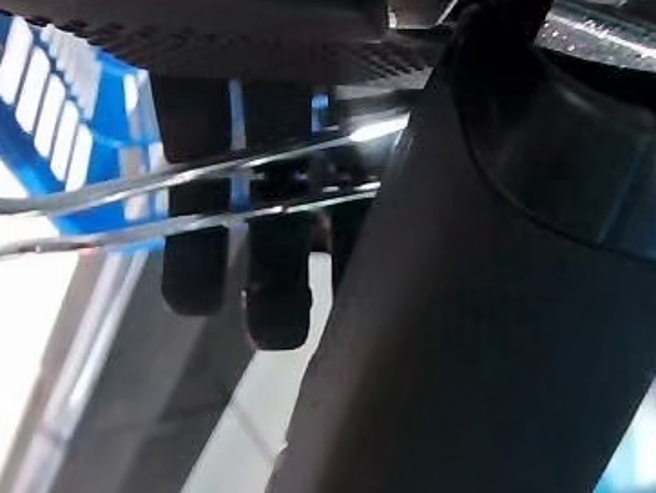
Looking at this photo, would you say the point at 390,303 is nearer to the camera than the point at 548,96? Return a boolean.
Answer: false
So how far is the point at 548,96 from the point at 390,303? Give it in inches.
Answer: 1.6in
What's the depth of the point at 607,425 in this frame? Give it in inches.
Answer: 3.8in
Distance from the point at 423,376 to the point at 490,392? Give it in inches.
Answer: 0.4in
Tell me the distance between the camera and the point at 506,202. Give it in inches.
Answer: 3.3in
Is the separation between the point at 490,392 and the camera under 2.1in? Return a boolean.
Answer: false
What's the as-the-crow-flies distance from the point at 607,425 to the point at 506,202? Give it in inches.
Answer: 1.7in
